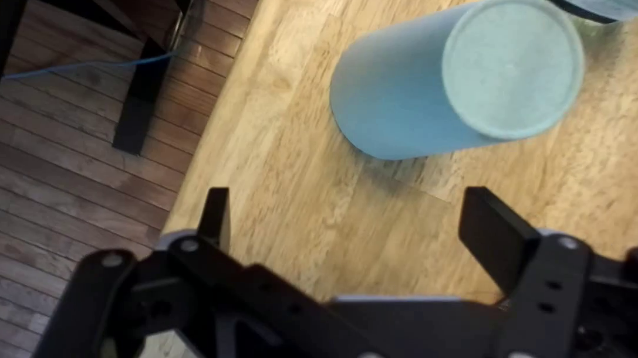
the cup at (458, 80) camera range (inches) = 6
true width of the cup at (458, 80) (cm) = 6
